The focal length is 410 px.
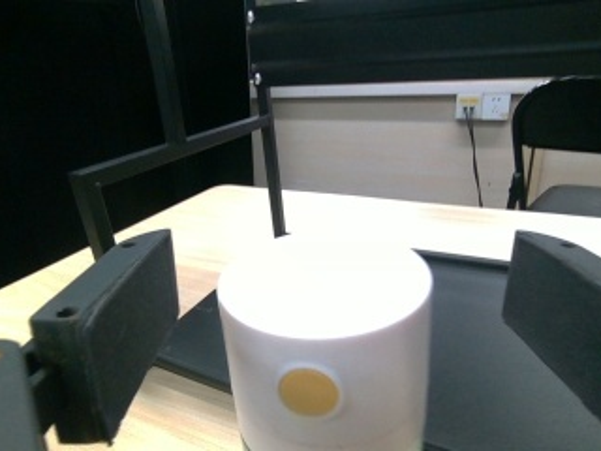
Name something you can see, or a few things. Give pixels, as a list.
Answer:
- jar (325, 320)

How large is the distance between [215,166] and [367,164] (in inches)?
23.65

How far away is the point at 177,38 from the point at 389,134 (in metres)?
0.81

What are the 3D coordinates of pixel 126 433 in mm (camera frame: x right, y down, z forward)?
(-110, 132, 258)

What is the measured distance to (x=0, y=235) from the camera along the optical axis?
1052mm

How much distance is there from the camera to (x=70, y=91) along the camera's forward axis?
120.1cm

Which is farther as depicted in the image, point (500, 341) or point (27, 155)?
point (27, 155)

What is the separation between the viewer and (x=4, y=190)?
105.0 cm

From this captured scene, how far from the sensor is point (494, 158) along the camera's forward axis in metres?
1.43

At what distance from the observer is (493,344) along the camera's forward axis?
29.5 cm

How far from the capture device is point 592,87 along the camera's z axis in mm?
798

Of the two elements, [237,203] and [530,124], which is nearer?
[237,203]

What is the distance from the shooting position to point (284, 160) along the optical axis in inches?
70.66

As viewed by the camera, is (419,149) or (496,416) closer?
(496,416)

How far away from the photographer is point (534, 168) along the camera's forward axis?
1.34 m

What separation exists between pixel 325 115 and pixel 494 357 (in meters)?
1.45

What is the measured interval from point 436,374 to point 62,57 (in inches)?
52.11

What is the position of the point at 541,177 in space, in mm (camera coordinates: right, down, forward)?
(800, -159, 1340)
